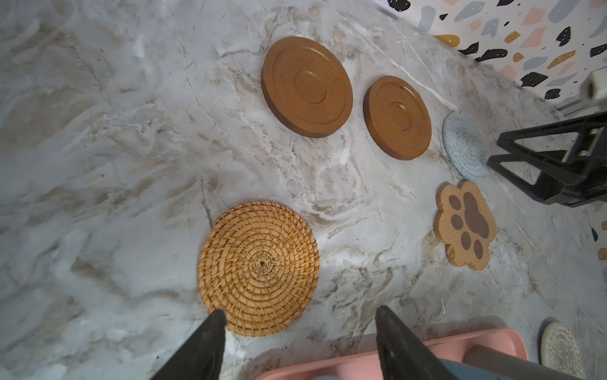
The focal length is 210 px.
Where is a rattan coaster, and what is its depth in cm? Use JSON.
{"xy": [258, 262], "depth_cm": 18.5}
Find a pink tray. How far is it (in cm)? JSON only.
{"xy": [352, 367], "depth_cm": 20.1}
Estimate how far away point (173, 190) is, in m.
0.175
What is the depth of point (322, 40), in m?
0.269
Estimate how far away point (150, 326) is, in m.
0.153
